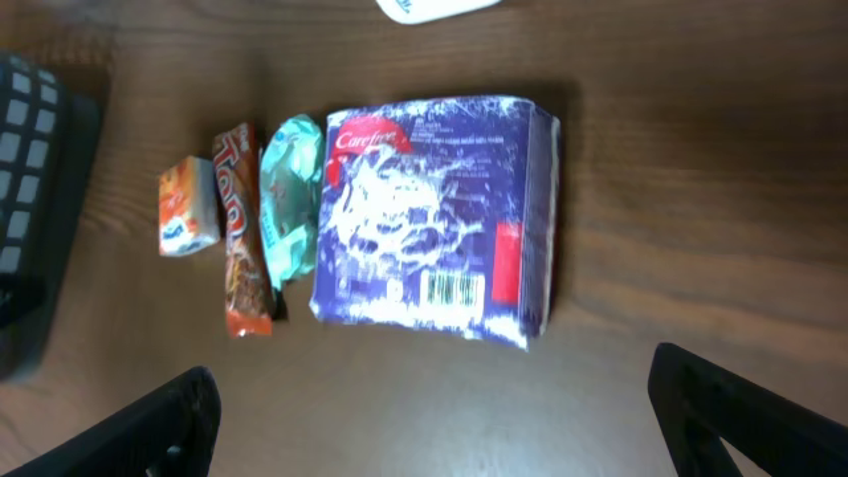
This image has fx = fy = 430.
Going left to right through the image, is the mint-green packet at pixel (289, 166) the first of the purple packet at pixel (437, 223) and the mint-green packet at pixel (289, 166) you would count? -> Yes
Suppose the mint-green packet at pixel (289, 166) is dragged straight away from the purple packet at pixel (437, 223). Which way does it move in the camera's view, left or right? -> Left
